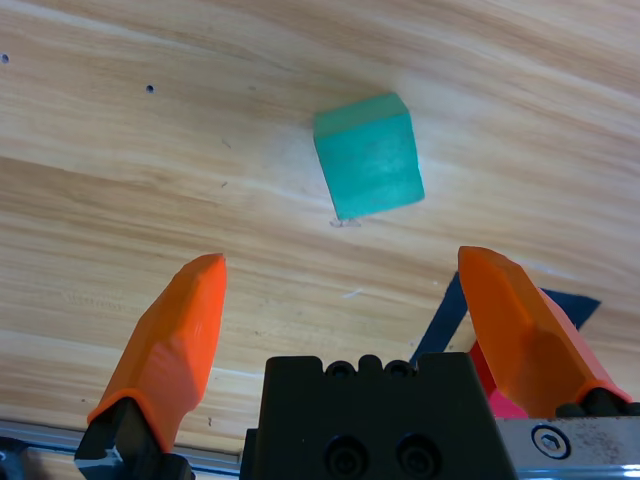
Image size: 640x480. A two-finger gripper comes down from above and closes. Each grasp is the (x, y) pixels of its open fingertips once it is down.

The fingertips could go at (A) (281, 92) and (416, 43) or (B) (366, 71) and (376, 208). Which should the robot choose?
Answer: B

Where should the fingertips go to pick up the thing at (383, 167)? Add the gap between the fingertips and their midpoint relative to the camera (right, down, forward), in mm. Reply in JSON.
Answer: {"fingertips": [[305, 165], [430, 130]], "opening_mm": 63, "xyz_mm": [23, -46, 193]}

